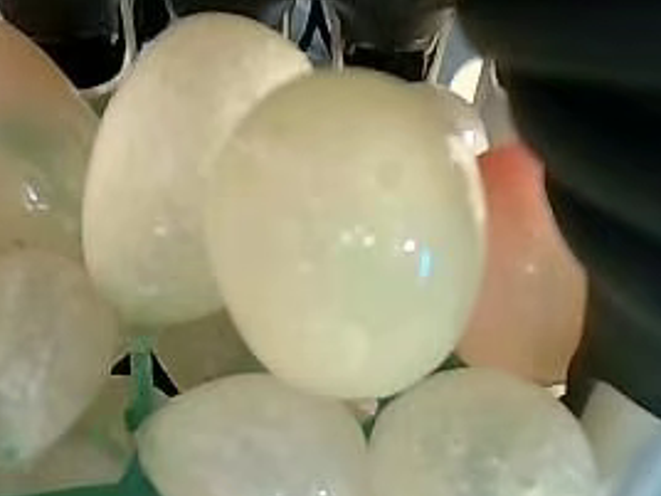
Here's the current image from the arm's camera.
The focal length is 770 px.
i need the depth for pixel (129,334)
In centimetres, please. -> 10 centimetres
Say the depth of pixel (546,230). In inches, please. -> 4 inches
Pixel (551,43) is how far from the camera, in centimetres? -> 6 centimetres
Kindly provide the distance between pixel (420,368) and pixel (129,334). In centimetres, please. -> 4 centimetres
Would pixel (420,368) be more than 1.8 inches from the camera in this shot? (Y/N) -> Y
